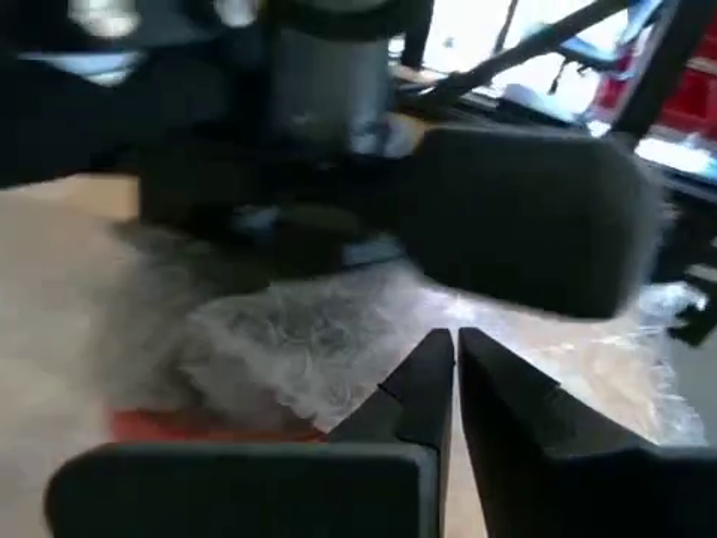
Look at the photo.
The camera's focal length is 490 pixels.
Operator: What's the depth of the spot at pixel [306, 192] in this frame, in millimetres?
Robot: 112 millimetres.
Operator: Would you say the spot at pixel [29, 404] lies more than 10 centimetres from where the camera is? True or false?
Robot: True
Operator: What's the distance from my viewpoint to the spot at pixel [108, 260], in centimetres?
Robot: The camera is 31.2 centimetres from the spot at pixel [108, 260].
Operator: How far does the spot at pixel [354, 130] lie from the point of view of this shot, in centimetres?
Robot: 11.5 centimetres from the camera.
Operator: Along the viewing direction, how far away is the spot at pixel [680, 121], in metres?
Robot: Roughly 2.513 metres from the viewpoint.
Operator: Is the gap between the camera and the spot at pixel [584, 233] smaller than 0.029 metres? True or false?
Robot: False
